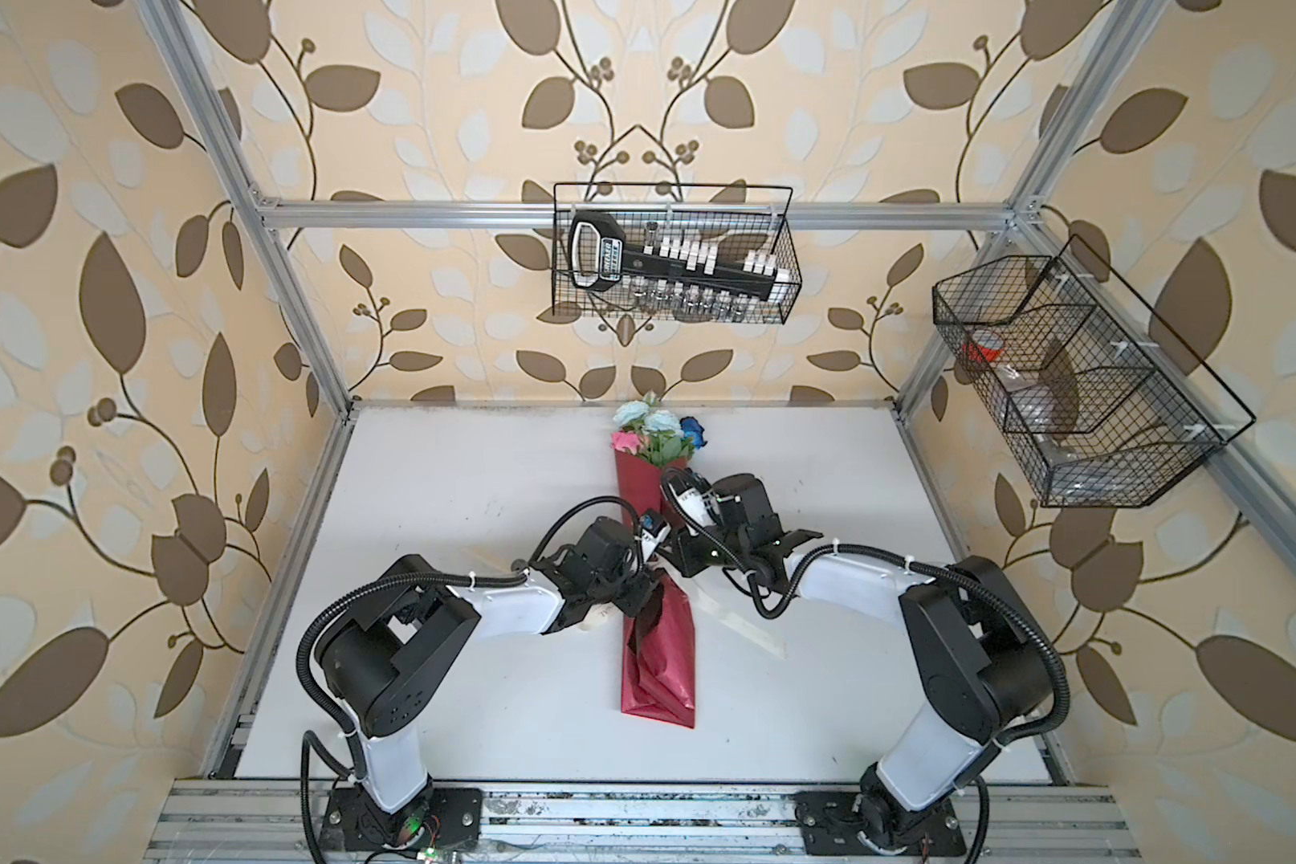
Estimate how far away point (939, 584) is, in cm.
51.6
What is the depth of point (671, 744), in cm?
82.2
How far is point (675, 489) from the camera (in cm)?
85.0
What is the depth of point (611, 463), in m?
1.099
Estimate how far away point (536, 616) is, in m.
0.643
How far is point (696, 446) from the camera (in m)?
1.120
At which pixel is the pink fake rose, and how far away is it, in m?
(625, 442), 1.092 m
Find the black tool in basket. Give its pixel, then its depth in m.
(601, 259), 0.879 m
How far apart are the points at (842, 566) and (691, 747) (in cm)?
38.5
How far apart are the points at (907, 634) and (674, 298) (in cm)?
58.7
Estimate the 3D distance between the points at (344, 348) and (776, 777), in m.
1.053
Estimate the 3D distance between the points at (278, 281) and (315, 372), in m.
0.214
